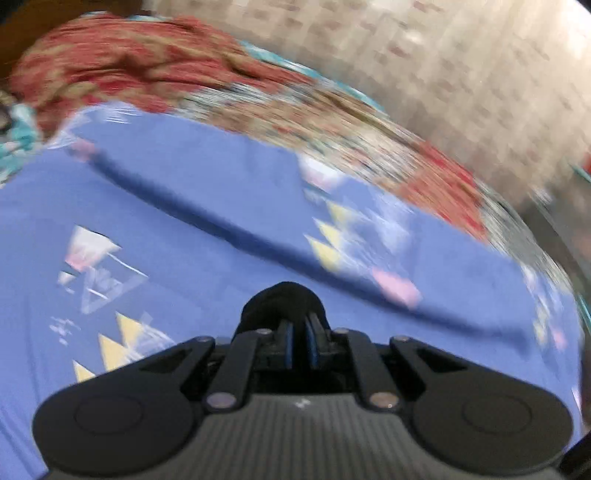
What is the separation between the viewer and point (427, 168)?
65.3 cm

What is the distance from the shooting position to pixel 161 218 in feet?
1.16

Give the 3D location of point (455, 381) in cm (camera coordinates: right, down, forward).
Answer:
(4.2, 3.5, 6.1)

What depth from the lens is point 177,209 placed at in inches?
13.78

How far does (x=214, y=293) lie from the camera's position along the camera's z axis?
330 millimetres

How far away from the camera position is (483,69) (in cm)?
68.6

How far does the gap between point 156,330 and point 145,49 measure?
609 mm

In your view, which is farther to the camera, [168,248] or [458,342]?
[458,342]

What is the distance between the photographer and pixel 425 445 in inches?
1.64

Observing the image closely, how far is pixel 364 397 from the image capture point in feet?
0.19

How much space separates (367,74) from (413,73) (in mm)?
174

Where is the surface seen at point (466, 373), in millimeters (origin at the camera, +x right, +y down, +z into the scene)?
(47, 34, 64)

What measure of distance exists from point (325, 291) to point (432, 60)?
947 mm

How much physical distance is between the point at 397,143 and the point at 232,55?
0.57 m

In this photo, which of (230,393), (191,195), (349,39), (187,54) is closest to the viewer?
(230,393)

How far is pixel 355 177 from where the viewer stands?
0.45 m

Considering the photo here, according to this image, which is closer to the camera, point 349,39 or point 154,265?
point 154,265

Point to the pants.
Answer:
(282, 300)
